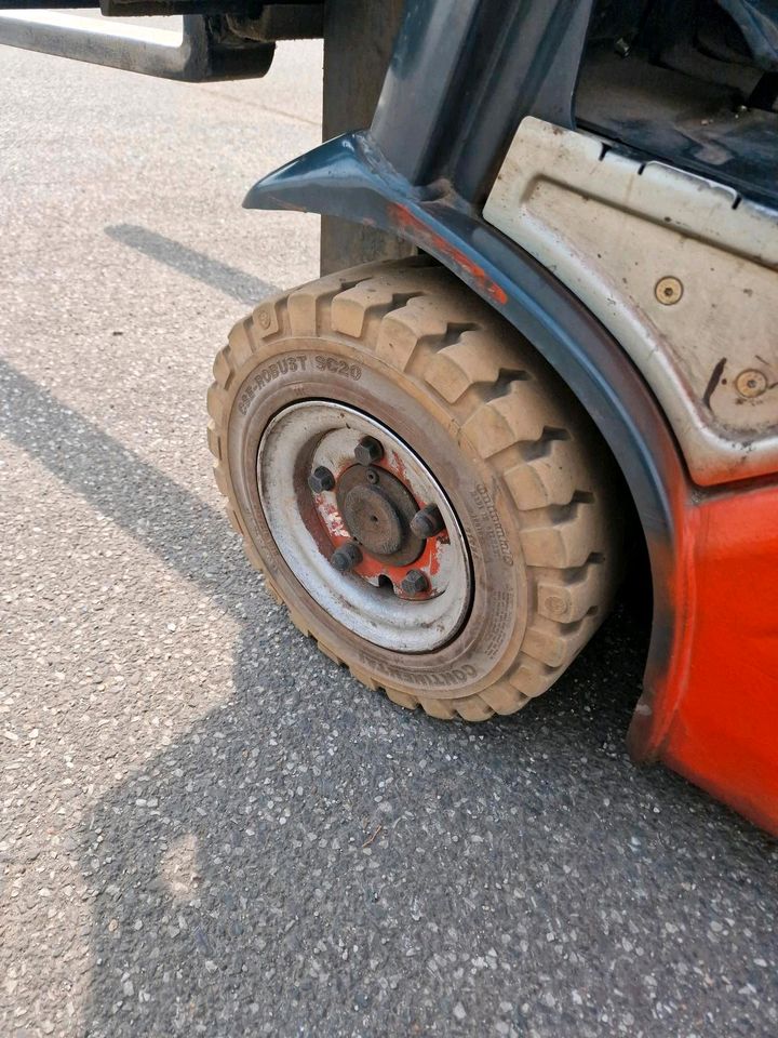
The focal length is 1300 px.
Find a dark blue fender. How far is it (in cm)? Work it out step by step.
Position in the image: (525, 309)
Edges: (344, 136), (681, 534)
Span in pixels = √((681 − 344)² + (534 − 136)²) = 522 px
True span ≈ 45.4 cm
Distance = focal length × true span / span in pixels = 1300 × 45.4 / 522 = 113.1 cm
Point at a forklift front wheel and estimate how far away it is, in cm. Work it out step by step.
Position in the image: (416, 486)
Edges: (286, 294), (549, 683)
Span in pixels = √((549 − 286)² + (683 − 294)²) = 470 px
True span ≈ 46.8 cm
Distance = focal length × true span / span in pixels = 1300 × 46.8 / 470 = 129.4 cm
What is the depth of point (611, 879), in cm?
131.3
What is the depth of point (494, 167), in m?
1.129
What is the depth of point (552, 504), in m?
1.186
